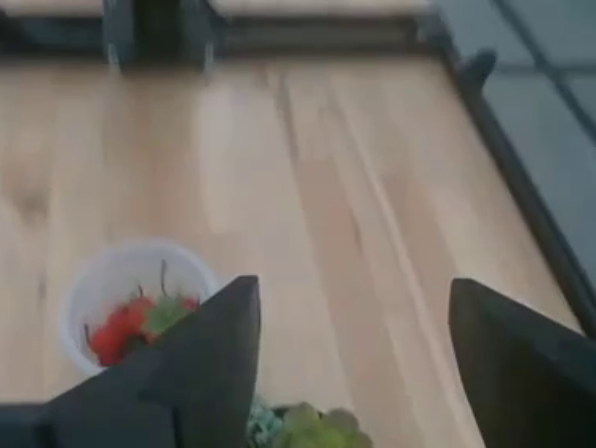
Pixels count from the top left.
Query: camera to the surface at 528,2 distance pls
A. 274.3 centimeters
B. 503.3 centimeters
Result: A.
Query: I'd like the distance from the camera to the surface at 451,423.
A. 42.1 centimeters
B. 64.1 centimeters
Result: A.
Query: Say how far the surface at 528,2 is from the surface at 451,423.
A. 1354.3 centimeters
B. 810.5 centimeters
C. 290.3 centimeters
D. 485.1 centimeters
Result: C.
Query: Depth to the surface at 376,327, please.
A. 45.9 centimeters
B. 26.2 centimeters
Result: A.
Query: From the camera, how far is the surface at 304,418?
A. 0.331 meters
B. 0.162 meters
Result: A.
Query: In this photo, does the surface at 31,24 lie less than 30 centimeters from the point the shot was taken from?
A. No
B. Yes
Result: A.
